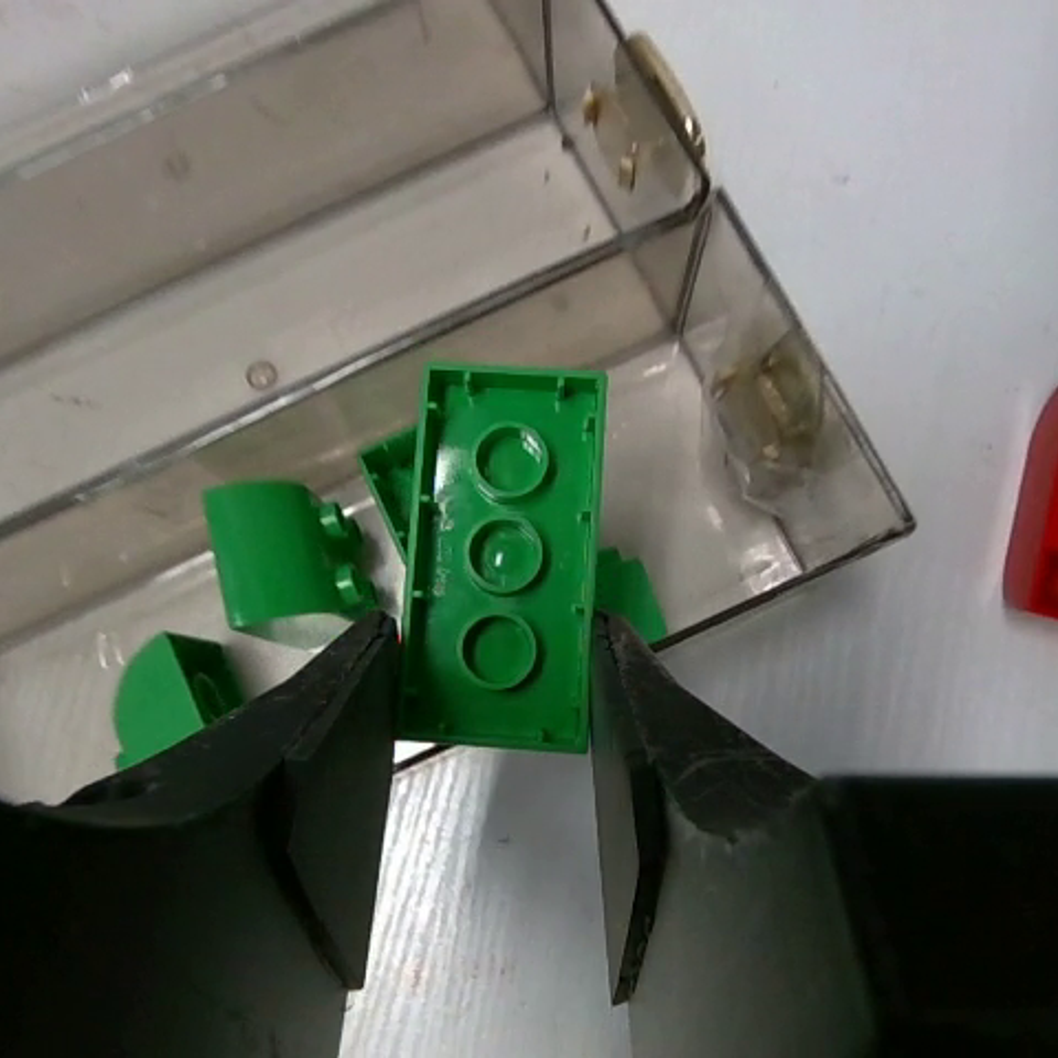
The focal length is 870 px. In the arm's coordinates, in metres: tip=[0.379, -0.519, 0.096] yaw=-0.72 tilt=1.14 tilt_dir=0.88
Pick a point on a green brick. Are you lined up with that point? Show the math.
Green brick: at (505, 519)
Where the gripper would land if lowered vertically: (494, 634)
Offset right in the picture ≈ 0.003 m
Offset up in the picture ≈ 0.018 m
Picture right, in the arm's axes = (cos(yaw), sin(yaw)) = (cos(-0.72), sin(-0.72)) = (0.752, -0.659)
Picture up, in the arm's axes = (-sin(yaw), cos(yaw)) = (0.659, 0.752)
Move = offset right · picture right + offset up · picture up = 0.003 · (0.752, -0.659) + 0.018 · (0.659, 0.752) = (0.014, 0.012) m
New position = tip + move = (0.379, -0.519) + (0.014, 0.012) = (0.393, -0.507) m
Length of the move = √(0.014² + 0.012²) = 0.018 m
Lined up (within 0.02 m)? 0.018 < 0.02, so yes
